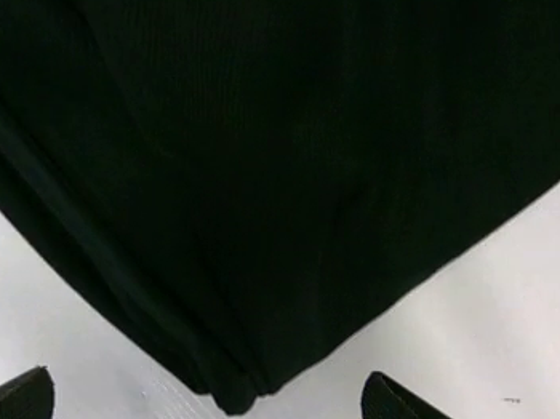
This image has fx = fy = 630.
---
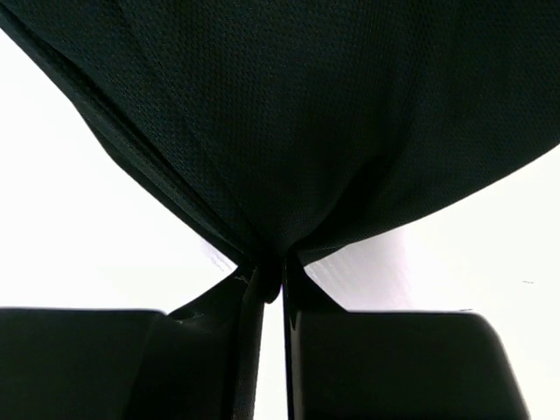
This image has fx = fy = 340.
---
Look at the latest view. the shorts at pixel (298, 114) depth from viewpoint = 11.6 centimeters
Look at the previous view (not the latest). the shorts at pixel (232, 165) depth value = 17.4 centimeters
